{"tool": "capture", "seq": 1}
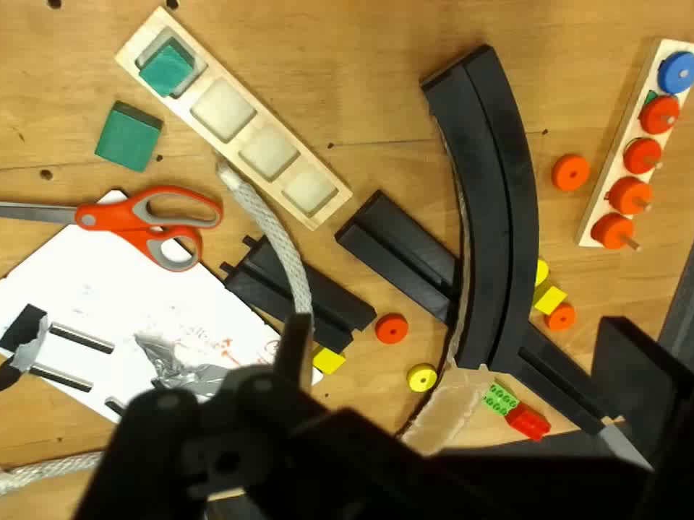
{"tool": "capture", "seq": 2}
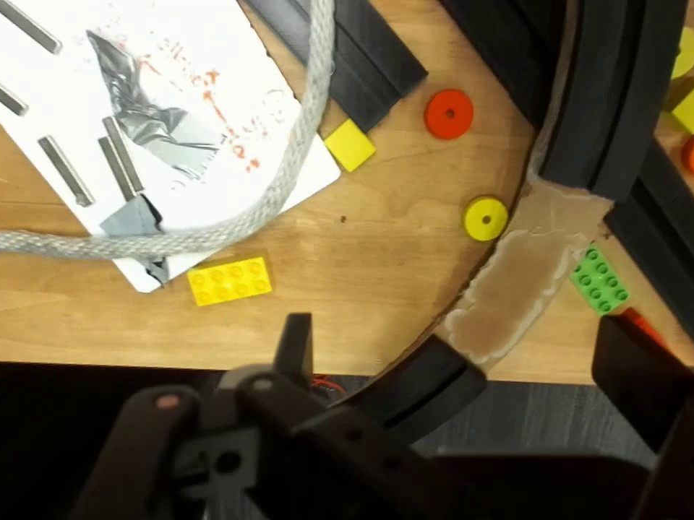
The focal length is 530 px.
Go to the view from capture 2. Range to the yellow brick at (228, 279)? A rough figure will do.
Approximately 45 cm
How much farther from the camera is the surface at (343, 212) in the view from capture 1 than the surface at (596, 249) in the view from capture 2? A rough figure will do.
8 cm
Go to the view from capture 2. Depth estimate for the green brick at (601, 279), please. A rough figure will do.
Approximately 45 cm
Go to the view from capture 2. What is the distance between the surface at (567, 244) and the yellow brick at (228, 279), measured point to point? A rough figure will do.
Approximately 28 cm
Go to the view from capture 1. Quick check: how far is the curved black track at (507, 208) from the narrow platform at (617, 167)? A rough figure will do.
Approximately 14 cm
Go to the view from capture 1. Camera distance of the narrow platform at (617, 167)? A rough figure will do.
Approximately 55 cm
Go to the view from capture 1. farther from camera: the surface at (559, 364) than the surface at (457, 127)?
Yes
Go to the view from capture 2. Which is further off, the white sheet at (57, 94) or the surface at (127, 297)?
The surface at (127, 297)
